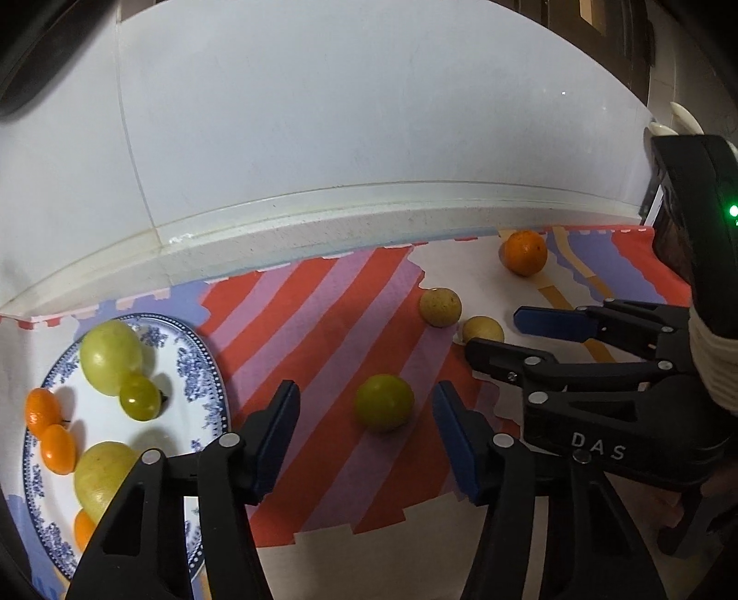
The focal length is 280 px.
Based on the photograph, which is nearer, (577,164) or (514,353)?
(514,353)

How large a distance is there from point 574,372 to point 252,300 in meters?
0.20

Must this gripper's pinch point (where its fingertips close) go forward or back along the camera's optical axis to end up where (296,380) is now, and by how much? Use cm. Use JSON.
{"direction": "forward", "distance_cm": 2.8}

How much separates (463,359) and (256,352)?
5.17 inches

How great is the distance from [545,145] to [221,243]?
1.054 feet

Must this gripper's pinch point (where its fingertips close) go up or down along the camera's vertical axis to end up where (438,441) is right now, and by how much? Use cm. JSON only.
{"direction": "down", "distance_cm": 3.1}

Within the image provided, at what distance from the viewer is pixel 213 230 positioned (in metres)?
0.20

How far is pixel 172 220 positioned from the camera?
18.0 cm

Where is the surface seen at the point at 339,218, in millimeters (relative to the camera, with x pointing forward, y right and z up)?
(210, -20, 74)

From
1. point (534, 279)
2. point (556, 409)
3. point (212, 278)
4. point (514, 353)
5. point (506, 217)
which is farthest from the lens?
point (506, 217)

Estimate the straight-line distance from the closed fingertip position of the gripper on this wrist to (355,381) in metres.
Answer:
0.03

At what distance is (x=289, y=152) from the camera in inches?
6.92

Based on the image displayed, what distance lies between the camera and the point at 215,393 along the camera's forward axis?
13.6cm

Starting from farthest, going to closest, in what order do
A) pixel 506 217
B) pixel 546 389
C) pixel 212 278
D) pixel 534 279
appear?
pixel 506 217, pixel 534 279, pixel 212 278, pixel 546 389

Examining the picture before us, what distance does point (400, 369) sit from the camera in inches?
6.48

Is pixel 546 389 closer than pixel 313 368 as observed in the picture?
Yes

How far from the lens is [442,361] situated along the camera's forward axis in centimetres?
16.8

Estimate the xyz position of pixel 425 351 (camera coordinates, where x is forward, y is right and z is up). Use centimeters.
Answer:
(17.4, 3.7, -2.3)

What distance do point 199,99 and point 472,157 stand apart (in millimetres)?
225

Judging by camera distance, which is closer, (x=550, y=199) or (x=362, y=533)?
(x=362, y=533)

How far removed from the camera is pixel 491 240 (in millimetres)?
251

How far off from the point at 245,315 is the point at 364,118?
16.8 centimetres

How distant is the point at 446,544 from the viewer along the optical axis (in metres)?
0.10

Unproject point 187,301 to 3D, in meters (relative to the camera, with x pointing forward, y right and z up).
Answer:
(0.192, -0.141, 0.010)

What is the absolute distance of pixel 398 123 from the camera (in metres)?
0.18

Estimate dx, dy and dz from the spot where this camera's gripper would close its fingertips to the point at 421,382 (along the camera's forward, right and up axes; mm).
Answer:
(28, 32, -5)

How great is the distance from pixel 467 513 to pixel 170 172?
281mm
